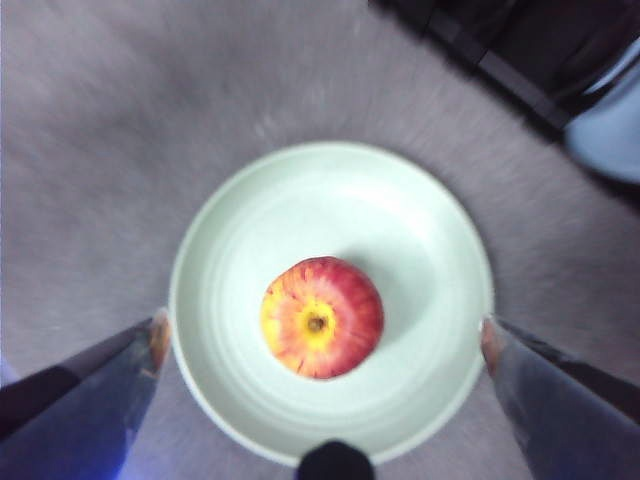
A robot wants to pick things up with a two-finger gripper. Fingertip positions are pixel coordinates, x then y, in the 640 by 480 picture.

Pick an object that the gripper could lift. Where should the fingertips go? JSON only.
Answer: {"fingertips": [[310, 396], [337, 244]]}

